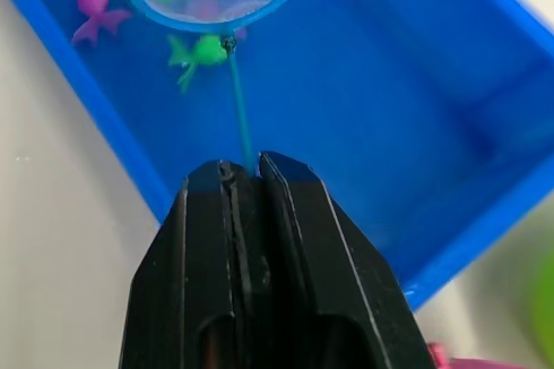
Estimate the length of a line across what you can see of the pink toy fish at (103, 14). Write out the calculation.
Actual size: about 2.6 cm
Edges: (83, 13), (130, 17)
Size in pixels = sqrt((130 - 83)^2 + (17 - 13)^2) = 47 px
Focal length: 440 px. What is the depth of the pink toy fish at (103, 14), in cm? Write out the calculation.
Depth = focal length * actual size / size in pixels = 440 * 2.6 / 47 = 24.3 cm
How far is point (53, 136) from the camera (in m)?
0.251
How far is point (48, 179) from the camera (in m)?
0.244
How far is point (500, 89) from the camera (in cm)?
20.9
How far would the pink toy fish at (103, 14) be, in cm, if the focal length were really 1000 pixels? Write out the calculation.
Depth = focal length * actual size / size in pixels = 1000 * 2.6 / 47 = 55.3 cm
